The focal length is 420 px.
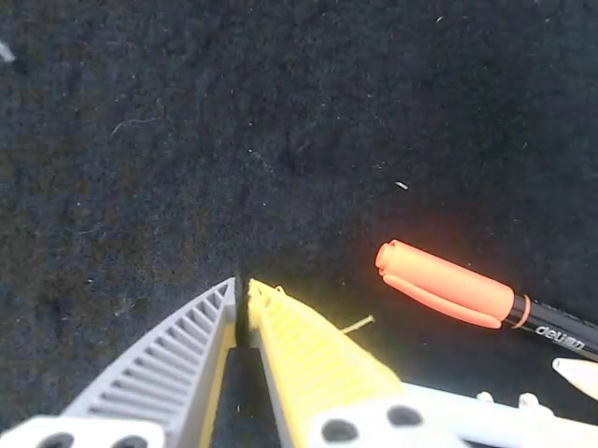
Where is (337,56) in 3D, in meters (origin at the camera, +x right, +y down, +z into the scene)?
(0.016, -0.054, 0.141)

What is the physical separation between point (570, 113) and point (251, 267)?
11.6 centimetres

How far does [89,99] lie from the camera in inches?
5.51

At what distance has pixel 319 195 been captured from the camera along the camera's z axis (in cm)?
13.8

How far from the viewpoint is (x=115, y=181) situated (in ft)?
0.453

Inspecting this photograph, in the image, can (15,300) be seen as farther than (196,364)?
Yes

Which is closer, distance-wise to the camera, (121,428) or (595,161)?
(121,428)

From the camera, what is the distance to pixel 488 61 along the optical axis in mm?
141

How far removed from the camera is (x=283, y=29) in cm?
14.2

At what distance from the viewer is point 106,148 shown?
13.9 centimetres

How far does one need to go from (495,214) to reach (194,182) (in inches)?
3.85

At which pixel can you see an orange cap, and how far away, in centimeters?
(467, 290), 12.6 centimeters

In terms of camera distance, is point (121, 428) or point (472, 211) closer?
point (121, 428)

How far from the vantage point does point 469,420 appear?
0.121 m

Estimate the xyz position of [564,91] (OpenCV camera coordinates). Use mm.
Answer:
(91, -42, 140)

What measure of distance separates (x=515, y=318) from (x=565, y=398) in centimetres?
3.4

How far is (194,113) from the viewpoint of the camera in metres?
0.140

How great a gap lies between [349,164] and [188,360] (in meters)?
0.079
